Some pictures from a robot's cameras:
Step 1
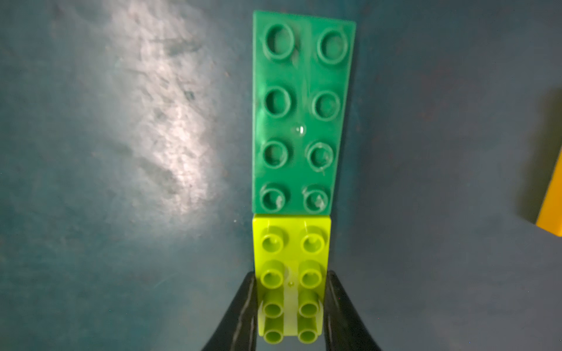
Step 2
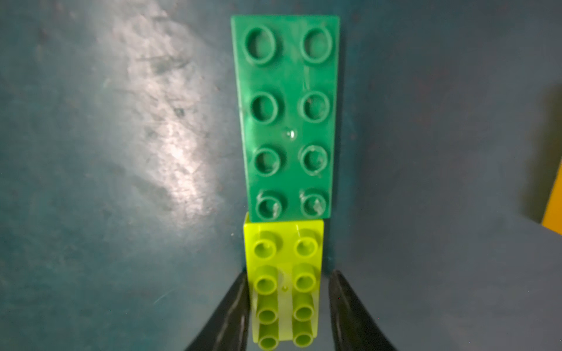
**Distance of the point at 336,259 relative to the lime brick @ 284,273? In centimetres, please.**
Close to 3.2 cm.

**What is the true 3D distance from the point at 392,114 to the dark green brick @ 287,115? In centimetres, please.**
Looks like 4.8 cm.

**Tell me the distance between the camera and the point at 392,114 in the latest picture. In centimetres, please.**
It's roughly 8.4 cm from the lens.

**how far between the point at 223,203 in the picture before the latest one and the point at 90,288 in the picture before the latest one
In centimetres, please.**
Looks like 8.4 cm.

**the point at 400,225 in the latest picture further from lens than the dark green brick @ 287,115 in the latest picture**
yes

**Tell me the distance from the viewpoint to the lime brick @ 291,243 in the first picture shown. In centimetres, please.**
8.4 cm.

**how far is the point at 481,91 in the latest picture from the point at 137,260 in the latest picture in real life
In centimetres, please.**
~17.2 cm

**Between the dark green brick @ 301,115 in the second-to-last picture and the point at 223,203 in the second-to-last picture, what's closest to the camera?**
The dark green brick @ 301,115 in the second-to-last picture is closer to the camera.

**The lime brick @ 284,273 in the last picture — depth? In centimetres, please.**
That's 8.7 cm.

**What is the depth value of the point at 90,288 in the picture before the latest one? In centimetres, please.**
About 10.2 cm.

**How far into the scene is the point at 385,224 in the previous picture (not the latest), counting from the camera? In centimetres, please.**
Roughly 10.3 cm.

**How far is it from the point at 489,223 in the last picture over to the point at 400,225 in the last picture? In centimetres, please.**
I'd say 5.1 cm.

